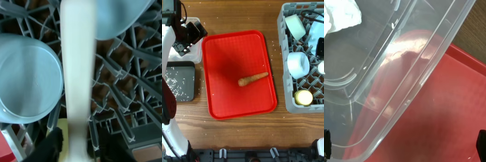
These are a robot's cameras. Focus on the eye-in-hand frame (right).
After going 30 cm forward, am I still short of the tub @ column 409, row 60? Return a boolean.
false
